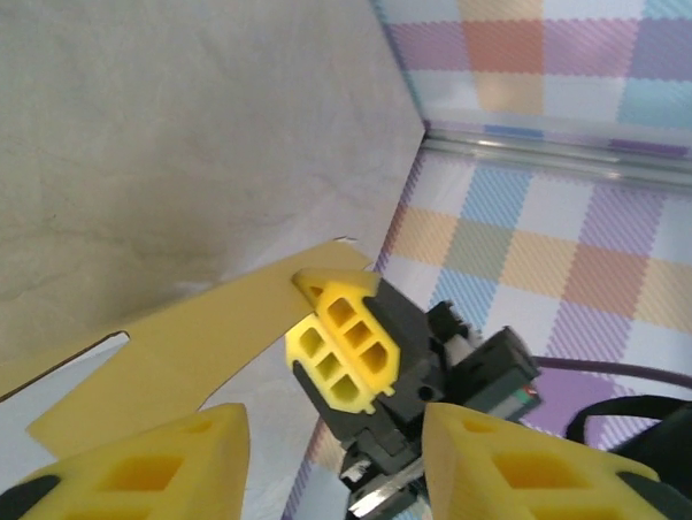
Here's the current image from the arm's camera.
Please tell me the depth of the surface at (273, 223) as seen from the camera. A rough figure will do. -> approximately 44 cm
Please tell me the depth of the surface at (490, 200) as seen from the camera. A rough figure will do. -> approximately 72 cm
Please tell me the depth of the surface at (590, 467) as seen from the camera. A rough figure will do. -> approximately 7 cm
Please tell me the depth of the surface at (499, 56) as seen from the camera. A rough figure will do. -> approximately 54 cm
Please tell me the depth of the surface at (581, 218) as seen from the camera. A rough figure will do. -> approximately 67 cm
Please tell me the depth of the surface at (12, 259) as seen from the camera. A rough figure will do. -> approximately 24 cm
Based on this photo, what's the distance between the surface at (499, 56) and the surface at (581, 218)? A rough figure will do. -> approximately 27 cm
